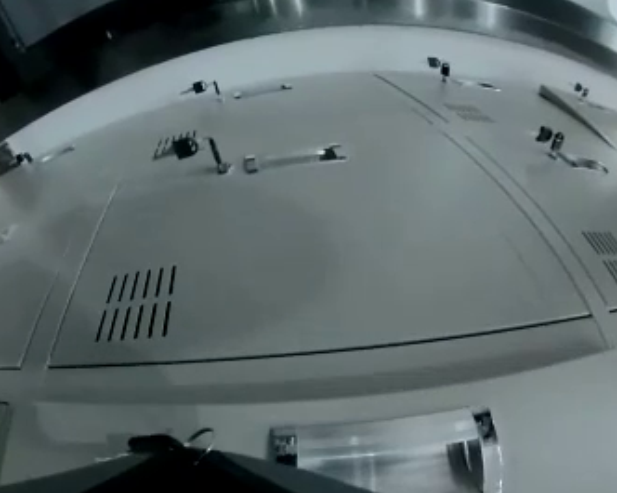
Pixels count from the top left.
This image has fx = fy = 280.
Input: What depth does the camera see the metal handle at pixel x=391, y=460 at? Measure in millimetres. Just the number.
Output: 130
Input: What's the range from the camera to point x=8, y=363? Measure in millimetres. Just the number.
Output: 129
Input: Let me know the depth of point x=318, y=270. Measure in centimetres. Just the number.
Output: 21.6
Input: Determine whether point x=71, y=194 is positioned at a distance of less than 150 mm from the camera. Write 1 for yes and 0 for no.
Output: 0
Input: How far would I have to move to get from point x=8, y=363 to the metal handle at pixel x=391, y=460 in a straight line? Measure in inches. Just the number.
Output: 11.7
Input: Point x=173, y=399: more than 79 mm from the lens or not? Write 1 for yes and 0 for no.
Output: 1
